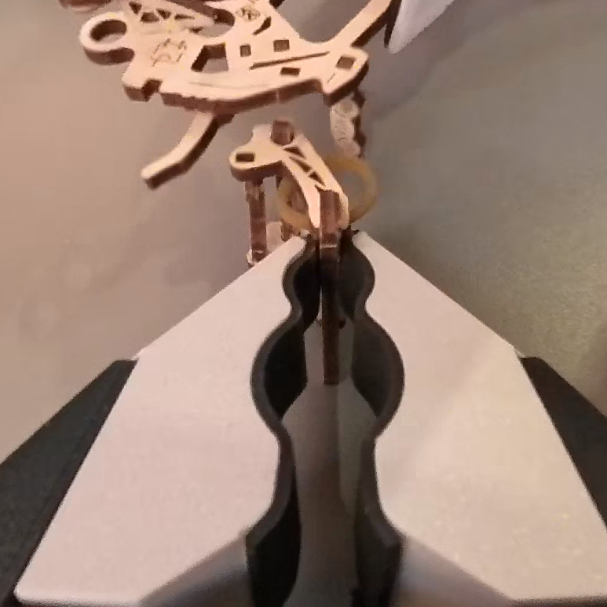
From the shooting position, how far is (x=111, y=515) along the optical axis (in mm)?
73

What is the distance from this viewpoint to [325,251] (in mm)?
122

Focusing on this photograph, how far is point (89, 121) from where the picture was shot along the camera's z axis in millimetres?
178

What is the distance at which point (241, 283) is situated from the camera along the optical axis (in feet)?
0.37
